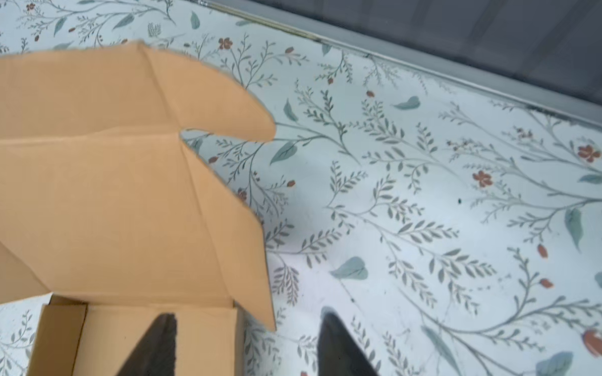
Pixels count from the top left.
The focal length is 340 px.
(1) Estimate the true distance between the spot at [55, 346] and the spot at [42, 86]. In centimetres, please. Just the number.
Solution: 23.5
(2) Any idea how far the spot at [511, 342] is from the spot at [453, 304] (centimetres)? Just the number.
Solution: 4.2
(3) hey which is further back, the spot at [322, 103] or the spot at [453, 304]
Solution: spot at [322, 103]
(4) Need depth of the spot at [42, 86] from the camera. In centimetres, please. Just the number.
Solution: 11.7
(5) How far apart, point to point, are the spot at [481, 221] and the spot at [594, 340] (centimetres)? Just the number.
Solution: 10.0
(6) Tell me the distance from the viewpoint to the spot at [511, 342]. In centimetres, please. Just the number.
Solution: 29.9
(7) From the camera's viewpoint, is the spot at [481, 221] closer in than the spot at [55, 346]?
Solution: Nope.
